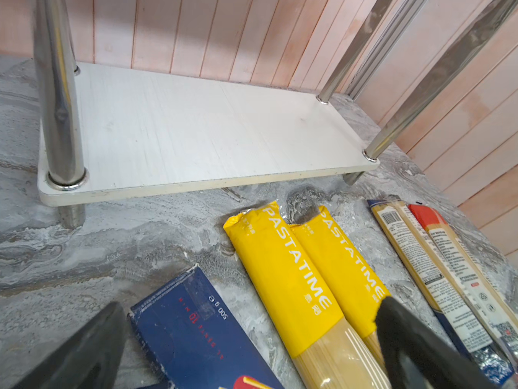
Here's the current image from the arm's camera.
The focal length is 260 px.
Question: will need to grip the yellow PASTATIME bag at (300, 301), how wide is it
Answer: 7.4 cm

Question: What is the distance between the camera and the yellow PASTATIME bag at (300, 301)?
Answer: 27.7 cm

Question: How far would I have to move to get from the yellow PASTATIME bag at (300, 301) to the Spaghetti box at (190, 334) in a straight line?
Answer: 12.4 cm

